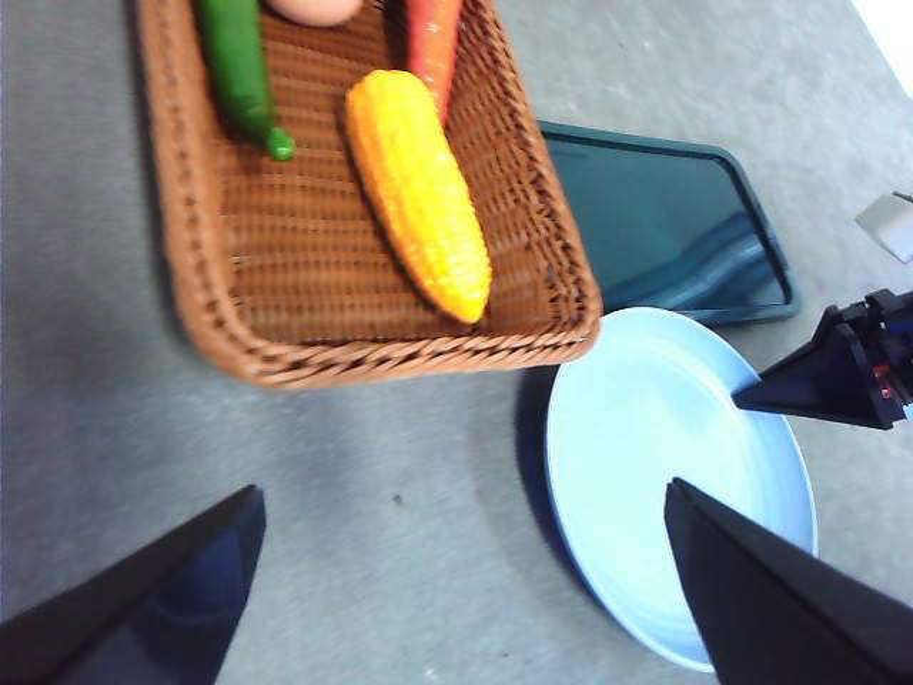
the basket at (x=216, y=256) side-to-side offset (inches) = 3.7 left
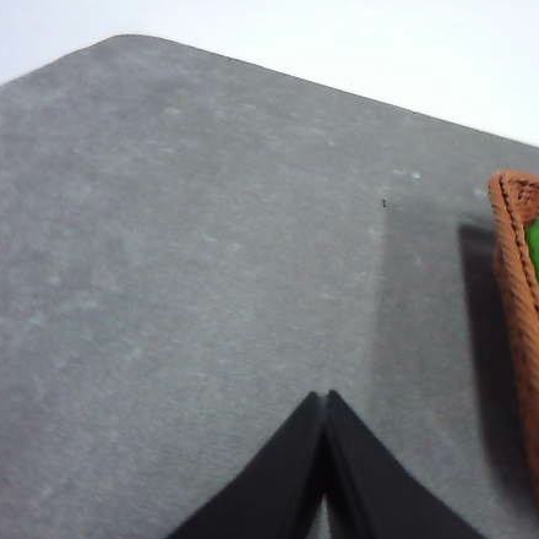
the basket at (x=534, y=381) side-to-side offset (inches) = 3.5 right
